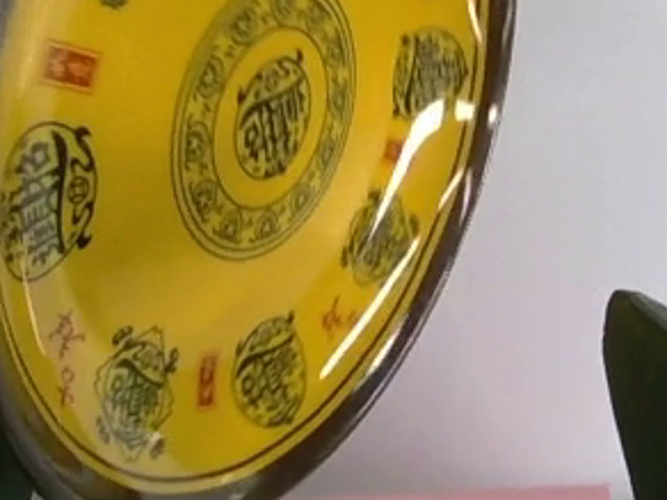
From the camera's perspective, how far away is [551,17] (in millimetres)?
770

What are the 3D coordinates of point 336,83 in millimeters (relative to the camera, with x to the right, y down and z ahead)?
(1, -34, 179)

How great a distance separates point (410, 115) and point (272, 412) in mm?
73

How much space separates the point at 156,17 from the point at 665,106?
74.2 centimetres

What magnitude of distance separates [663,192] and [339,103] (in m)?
0.706

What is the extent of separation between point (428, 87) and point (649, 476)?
0.104 meters

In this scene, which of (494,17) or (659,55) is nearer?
(494,17)

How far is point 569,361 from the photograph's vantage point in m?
0.897

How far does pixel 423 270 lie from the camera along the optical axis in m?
0.210

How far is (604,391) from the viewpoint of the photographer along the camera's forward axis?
2.970ft

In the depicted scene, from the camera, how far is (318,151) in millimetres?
182

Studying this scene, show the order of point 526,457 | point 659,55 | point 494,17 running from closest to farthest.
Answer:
point 494,17, point 659,55, point 526,457

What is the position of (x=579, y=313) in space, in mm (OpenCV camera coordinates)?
(240, 62, 876)

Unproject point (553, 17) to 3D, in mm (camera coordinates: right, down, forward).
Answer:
(194, -205, 770)

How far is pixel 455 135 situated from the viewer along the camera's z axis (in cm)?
21.1

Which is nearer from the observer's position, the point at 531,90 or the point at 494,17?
the point at 494,17

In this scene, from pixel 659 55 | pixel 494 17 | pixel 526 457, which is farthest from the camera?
pixel 526 457

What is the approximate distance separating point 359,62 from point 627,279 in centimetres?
73.0

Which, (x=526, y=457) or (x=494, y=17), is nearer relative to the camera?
(x=494, y=17)

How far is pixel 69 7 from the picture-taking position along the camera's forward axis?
108mm

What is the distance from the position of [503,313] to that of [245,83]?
759mm

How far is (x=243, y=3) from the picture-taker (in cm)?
14.7

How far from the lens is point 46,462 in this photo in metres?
0.120
